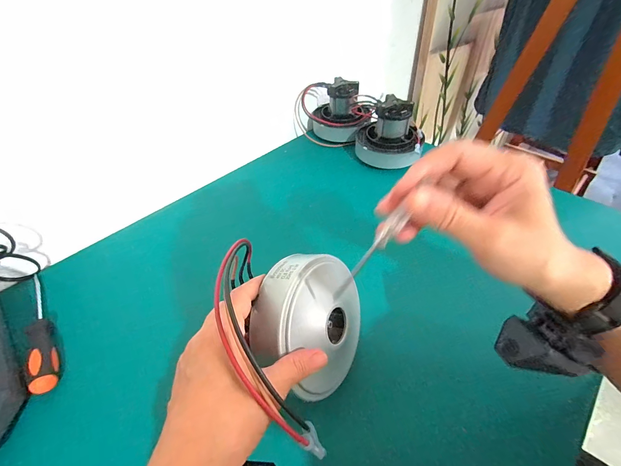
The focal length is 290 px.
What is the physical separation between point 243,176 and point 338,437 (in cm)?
48.3

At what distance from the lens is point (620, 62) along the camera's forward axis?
0.619 meters

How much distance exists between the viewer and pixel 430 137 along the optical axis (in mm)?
1045

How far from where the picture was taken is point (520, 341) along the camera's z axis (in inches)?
8.17

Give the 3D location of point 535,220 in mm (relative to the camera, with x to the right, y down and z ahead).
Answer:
(133, -8, 172)

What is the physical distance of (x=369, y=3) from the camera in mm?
694

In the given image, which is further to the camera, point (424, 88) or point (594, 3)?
point (424, 88)

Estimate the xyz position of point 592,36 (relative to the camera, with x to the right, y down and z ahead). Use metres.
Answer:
(0.633, -0.442, 0.652)

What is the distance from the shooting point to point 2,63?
42.4cm

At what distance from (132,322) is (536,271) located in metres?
0.461

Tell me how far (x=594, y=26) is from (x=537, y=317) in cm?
81.9

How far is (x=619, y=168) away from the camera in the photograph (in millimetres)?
1757

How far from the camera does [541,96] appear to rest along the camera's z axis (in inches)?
32.02

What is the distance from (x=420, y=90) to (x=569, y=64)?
350 millimetres

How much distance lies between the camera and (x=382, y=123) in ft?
1.746

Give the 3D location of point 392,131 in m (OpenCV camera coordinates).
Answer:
(0.152, -0.189, 0.540)

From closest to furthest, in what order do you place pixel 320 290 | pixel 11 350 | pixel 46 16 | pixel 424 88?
pixel 320 290, pixel 11 350, pixel 46 16, pixel 424 88

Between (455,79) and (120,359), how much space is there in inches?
44.56

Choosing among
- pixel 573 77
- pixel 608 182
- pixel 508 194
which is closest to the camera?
pixel 508 194

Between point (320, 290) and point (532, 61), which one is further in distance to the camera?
point (532, 61)

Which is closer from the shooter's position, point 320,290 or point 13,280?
point 320,290

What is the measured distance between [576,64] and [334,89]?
2.029 ft

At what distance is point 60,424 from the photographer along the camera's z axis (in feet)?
1.021
